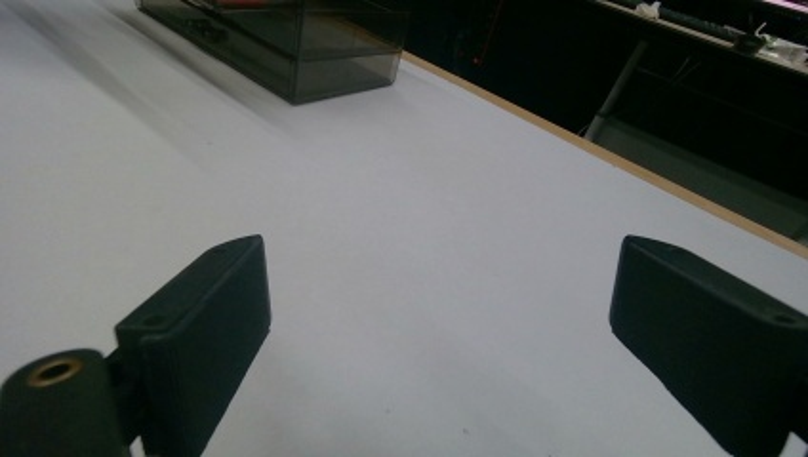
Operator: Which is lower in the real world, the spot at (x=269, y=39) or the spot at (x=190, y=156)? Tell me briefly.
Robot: Of the spot at (x=269, y=39) and the spot at (x=190, y=156), the spot at (x=190, y=156) is lower.
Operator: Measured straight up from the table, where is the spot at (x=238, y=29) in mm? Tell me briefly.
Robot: Relative to the table, the height of the spot at (x=238, y=29) is 35 mm.
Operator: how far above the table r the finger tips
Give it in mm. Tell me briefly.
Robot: The fingertips are 72 mm off the table.
